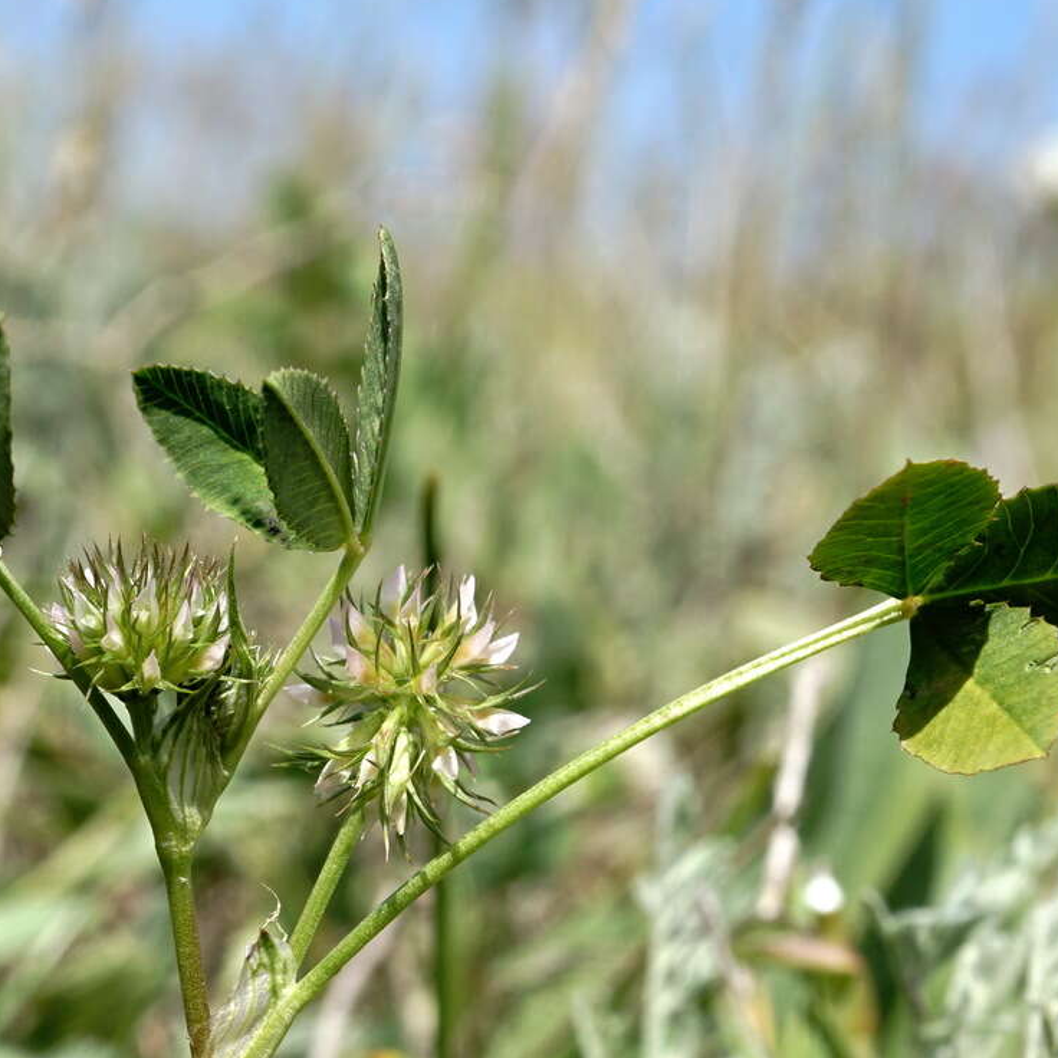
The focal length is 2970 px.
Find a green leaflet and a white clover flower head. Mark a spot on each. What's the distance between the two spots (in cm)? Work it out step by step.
Green leaflet: pixel (377, 385), depth ≈ 14.0 cm
White clover flower head: pixel (413, 697), depth ≈ 13.9 cm
Gap in the image plane ≈ 1.5 cm
Depth gap = 14.0 − 13.9 = 0.1 cm
Total distance = √(gap in the image plane² + depth gap²) = √(1.5² + 0.1²) = 1.5 cm
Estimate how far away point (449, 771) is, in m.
0.139
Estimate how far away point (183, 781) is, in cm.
14.1
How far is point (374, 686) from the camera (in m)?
0.139
